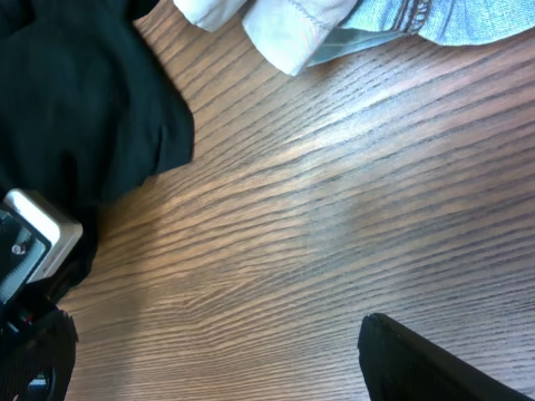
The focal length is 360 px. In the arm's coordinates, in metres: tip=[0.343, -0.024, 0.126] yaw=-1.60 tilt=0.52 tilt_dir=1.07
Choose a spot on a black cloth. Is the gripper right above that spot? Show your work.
Black cloth: at (39, 105)
Spot straight below the gripper: (322, 218)
Offset right in the image ≈ -0.187 m
Offset up in the image ≈ 0.068 m
Image right, in the arm's axes = (cos(yaw), sin(yaw)) = (cos(-1.60), sin(-1.60)) = (-0.029, -1.000)
Image up, in the arm's axes = (-sin(yaw), cos(yaw)) = (1.000, -0.029)
Move = offset right * image right + offset up * image up = -0.187 * (-0.029, -1.000) + 0.068 * (1.000, -0.029) = (0.073, 0.185) m
Goal = tip + move = (0.343, -0.024) + (0.073, 0.185) = (0.416, 0.161) m
Length of the move = sqrt(0.073^2 + 0.185^2) = 0.199 m
Lined up (within 0.02 m)? 0.199 >= 0.02, so no
